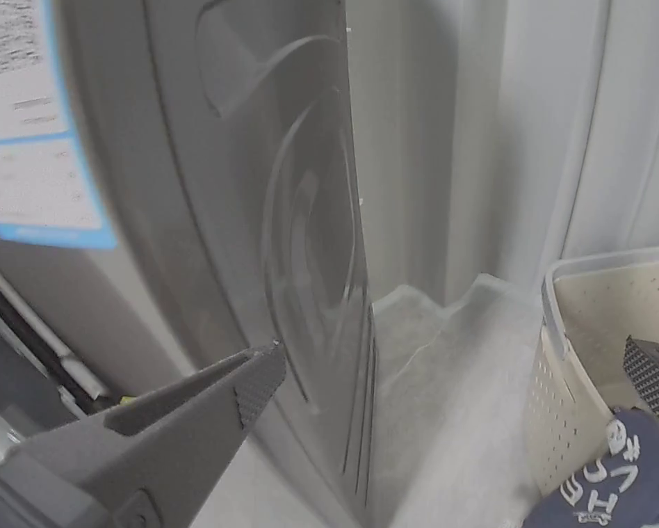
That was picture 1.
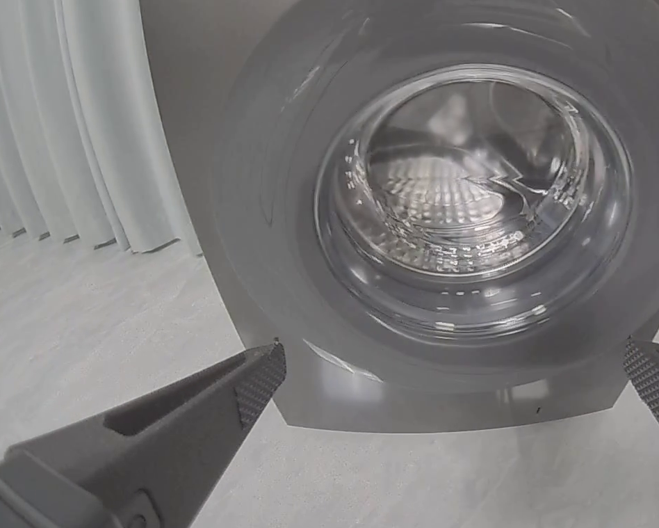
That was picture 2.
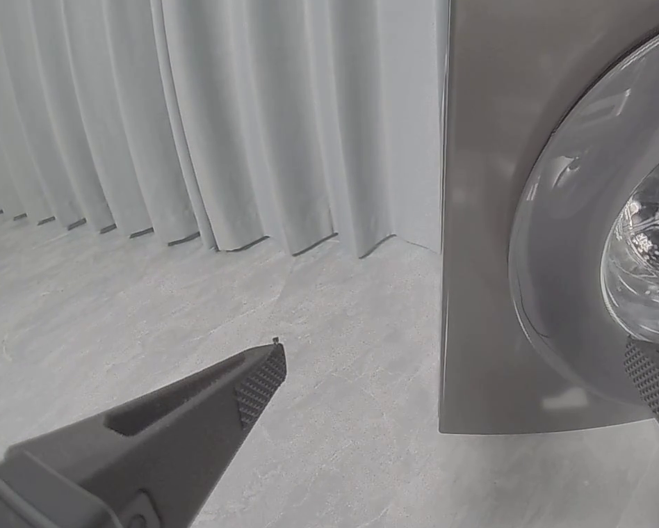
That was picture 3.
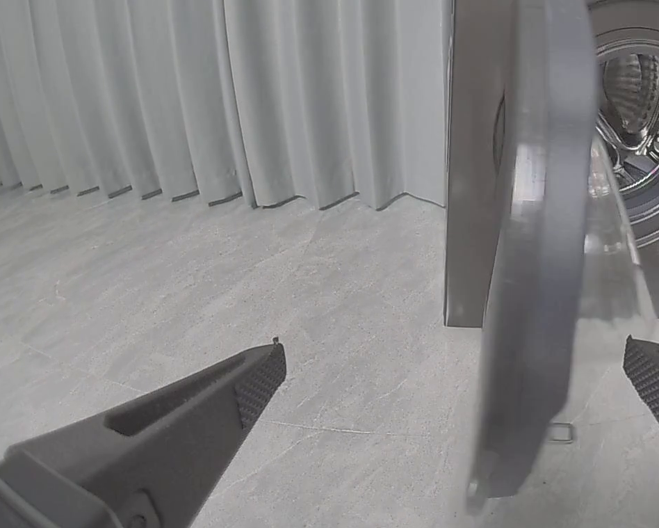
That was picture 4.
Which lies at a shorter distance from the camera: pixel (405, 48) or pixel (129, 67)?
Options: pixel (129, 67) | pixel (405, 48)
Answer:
pixel (405, 48)
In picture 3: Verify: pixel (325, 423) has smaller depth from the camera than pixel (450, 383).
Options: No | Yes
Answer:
No
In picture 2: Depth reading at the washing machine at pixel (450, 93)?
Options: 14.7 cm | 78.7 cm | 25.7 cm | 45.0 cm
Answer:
25.7 cm
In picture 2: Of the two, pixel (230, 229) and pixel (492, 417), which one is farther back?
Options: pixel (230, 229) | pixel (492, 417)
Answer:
pixel (492, 417)
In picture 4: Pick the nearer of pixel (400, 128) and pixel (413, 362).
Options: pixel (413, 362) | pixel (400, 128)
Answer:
pixel (413, 362)
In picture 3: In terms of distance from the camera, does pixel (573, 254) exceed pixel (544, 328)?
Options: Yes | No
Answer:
No
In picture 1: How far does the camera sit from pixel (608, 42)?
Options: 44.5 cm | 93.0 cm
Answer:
44.5 cm
